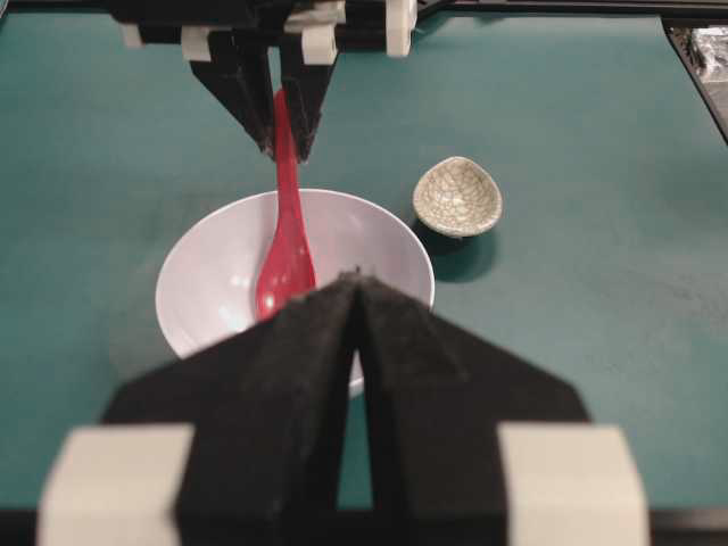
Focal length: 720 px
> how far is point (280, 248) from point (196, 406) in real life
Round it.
35 cm
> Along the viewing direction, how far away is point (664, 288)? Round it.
48 cm
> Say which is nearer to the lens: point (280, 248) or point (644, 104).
point (280, 248)
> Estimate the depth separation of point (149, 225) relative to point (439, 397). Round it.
44 cm
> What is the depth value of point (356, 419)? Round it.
40 cm
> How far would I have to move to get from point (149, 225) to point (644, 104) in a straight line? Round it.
43 cm
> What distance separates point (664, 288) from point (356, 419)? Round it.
23 cm
